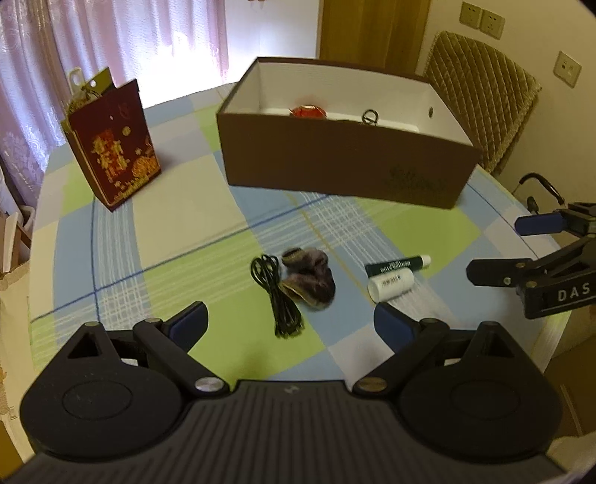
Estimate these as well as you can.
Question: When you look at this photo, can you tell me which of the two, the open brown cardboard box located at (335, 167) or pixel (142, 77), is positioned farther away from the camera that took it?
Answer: pixel (142, 77)

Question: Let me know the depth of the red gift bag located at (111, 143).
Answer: 29.0 cm

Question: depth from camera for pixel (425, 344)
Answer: 7.7 cm

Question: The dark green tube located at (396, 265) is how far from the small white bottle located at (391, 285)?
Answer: 3.9 cm

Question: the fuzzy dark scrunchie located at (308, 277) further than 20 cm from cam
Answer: yes

